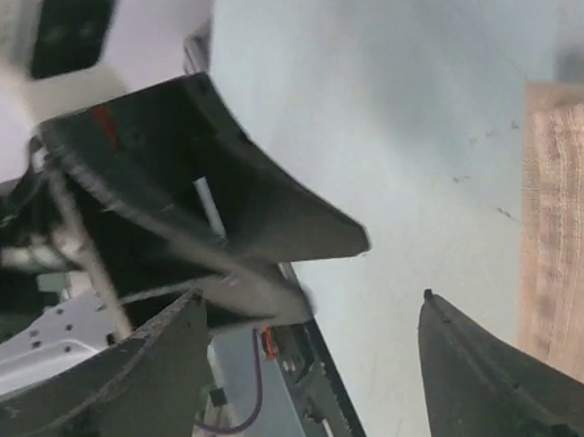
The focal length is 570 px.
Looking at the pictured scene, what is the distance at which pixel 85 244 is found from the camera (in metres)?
0.226

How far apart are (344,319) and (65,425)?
36.7cm

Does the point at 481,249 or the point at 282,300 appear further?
the point at 481,249

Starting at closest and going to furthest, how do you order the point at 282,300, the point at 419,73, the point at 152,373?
the point at 152,373 → the point at 282,300 → the point at 419,73

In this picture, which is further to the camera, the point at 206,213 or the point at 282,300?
the point at 206,213

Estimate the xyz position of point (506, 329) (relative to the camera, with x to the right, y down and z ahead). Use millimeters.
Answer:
(97, 50, 249)

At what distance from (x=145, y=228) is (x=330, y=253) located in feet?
0.284

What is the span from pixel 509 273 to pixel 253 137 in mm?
328

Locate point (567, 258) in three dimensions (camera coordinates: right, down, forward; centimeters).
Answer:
(10.4, 1.5, 20.8)

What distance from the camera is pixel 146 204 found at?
0.719ft

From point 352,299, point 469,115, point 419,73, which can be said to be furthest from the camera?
point 352,299

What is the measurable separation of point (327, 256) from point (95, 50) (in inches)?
5.49

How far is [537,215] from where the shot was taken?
0.716 ft

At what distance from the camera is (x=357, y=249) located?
0.255 metres

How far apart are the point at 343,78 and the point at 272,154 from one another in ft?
0.515

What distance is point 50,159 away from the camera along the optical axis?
220 mm

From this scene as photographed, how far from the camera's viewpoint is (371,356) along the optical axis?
1.290 feet

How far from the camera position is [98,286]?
22.9 cm

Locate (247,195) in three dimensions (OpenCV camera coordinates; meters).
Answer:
(-0.021, -0.011, 0.273)

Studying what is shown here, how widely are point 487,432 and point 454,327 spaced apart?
0.029m

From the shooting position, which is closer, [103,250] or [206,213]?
[103,250]

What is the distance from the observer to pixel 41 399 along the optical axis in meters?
0.080

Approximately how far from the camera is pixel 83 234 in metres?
0.225
